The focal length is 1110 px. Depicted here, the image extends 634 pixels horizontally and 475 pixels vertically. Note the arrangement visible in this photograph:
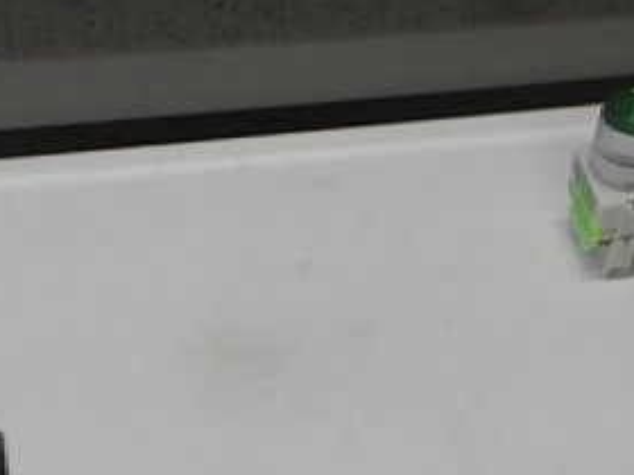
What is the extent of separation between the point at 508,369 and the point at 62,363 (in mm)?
174

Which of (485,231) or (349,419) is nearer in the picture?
(349,419)

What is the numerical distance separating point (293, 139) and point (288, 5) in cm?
7.6

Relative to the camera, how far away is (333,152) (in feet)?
1.720

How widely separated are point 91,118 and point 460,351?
0.204 meters

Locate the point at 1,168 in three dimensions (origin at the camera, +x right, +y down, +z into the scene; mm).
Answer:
(-141, -31, 512)

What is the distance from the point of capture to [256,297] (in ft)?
1.514

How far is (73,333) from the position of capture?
17.60 inches

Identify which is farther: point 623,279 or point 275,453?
point 623,279

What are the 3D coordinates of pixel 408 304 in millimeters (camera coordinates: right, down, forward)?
(38, 28, 461)

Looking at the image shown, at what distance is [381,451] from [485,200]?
14.4 centimetres

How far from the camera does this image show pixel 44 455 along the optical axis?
408 millimetres

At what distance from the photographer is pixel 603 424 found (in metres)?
0.419

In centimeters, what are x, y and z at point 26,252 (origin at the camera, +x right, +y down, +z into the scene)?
(-12.2, 0.6, 47.7)

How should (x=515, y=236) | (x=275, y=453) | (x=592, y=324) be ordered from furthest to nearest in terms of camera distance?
(x=515, y=236), (x=592, y=324), (x=275, y=453)

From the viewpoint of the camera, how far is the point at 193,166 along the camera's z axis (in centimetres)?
51.6

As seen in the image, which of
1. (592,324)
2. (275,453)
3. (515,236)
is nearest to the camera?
(275,453)

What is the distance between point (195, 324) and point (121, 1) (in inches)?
5.34

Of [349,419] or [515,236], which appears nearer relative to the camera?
[349,419]

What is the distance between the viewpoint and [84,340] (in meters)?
0.445

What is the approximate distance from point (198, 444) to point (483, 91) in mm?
230

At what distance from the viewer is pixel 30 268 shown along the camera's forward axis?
0.471 m

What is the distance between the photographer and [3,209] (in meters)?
0.495
